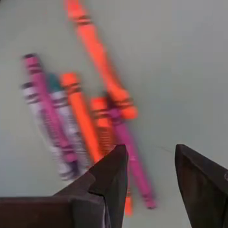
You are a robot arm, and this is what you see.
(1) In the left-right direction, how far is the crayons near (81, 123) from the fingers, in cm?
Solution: left by 4.2cm
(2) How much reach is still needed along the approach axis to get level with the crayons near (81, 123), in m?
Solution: 0.027m
